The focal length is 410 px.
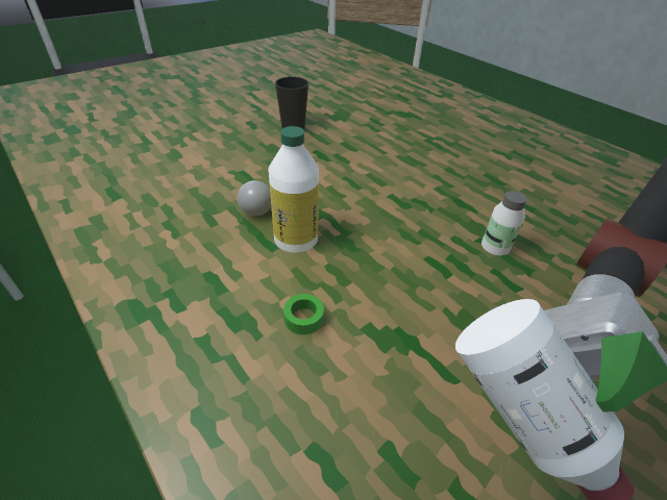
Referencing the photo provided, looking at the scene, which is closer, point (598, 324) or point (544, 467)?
point (544, 467)

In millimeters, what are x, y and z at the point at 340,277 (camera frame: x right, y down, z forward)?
(10, 39, 576)

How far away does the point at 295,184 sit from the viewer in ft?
1.74

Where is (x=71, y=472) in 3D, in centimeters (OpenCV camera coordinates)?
(-63.7, 54.1, 99.4)

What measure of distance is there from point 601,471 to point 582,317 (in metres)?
0.10

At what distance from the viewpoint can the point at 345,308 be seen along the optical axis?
0.54 meters

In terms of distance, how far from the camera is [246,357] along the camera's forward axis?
18.73 inches

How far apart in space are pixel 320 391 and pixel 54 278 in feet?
4.60

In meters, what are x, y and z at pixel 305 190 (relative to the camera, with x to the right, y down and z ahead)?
(-0.037, -0.079, 0.541)

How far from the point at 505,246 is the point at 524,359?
0.41 meters

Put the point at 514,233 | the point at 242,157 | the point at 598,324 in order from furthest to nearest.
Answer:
the point at 242,157, the point at 514,233, the point at 598,324

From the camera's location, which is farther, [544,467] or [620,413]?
[620,413]

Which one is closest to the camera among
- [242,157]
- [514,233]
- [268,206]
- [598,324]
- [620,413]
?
[598,324]

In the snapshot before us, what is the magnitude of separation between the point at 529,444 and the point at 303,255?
0.41m

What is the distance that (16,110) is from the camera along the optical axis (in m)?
0.92

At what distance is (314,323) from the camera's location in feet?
1.62

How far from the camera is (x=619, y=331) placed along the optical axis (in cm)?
27.1

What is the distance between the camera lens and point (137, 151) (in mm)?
810

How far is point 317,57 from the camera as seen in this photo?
49.70 inches

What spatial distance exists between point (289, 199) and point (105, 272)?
0.28m

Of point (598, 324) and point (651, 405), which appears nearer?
point (598, 324)

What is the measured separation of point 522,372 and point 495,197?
1.824 ft

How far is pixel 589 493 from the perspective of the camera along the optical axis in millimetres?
261
